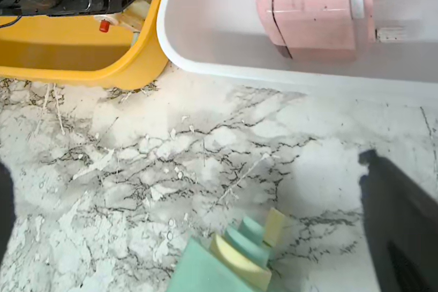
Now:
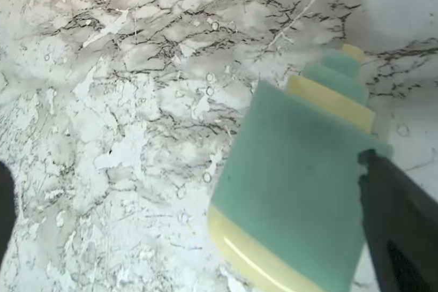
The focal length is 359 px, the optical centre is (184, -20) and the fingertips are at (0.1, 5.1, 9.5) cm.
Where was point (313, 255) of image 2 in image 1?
out of view
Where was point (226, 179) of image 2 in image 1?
out of view
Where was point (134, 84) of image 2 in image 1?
[110, 221]
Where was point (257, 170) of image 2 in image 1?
out of view
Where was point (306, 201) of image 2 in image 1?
out of view
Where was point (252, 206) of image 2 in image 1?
out of view
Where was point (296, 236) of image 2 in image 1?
out of view
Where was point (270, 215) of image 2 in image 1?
out of view
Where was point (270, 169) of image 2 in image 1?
out of view
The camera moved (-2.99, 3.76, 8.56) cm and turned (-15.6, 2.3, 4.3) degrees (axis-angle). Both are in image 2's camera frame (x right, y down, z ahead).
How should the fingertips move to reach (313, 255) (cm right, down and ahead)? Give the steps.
Same point in image 1: out of view, so can't triangulate
Estimated depth ≈ 12.4 cm
Right of the camera ≈ 4.5 cm
Down from the camera ≈ 8.9 cm
Offset = (right, down, depth) − fingertips = (4.5, 8.9, 12.4) − (0.1, 5.1, 9.5) = (4.4, 3.8, 2.9) cm
Between the fingers? no
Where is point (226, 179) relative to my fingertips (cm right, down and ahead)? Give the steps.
Same point in image 1: out of view, so can't triangulate
Estimated depth ≈ 14.3 cm
Right of the camera ≈ 1.6 cm
Down from the camera ≈ 7.4 cm
Offset = (right, down, depth) − fingertips = (1.6, 7.4, 14.3) − (0.1, 5.1, 9.5) = (1.5, 2.3, 4.8) cm
Between the fingers? no
